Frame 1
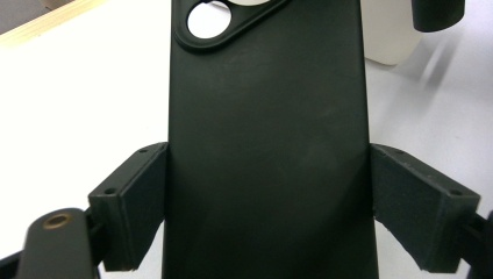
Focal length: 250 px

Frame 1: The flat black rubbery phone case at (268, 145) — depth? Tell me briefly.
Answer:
Measured from the camera, the flat black rubbery phone case at (268, 145) is 8.9 cm away.
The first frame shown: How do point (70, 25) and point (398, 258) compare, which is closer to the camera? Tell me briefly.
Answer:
Comparing point (70, 25) with point (398, 258), the nearer to the camera is point (398, 258).
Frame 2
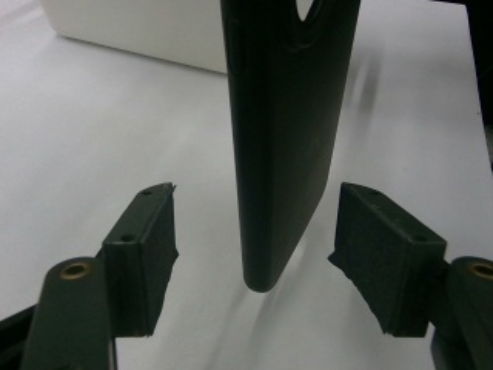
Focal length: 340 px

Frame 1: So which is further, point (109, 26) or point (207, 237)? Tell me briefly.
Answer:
Of point (109, 26) and point (207, 237), the one farther from the camera is point (109, 26).
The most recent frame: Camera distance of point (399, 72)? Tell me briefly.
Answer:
From the lens, point (399, 72) is about 31.1 cm away.
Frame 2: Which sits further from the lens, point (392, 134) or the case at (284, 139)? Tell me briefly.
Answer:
Between the case at (284, 139) and point (392, 134), the more distant from the lens is point (392, 134).
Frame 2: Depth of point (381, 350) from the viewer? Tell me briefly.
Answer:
Relative to the camera, point (381, 350) sits at a depth of 15.6 cm.
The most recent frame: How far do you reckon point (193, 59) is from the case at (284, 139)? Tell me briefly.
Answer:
Point (193, 59) and the case at (284, 139) sit about 21.0 cm from each other.
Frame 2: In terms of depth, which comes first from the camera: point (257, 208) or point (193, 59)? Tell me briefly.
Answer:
Between point (257, 208) and point (193, 59), the lens is nearest to point (257, 208).
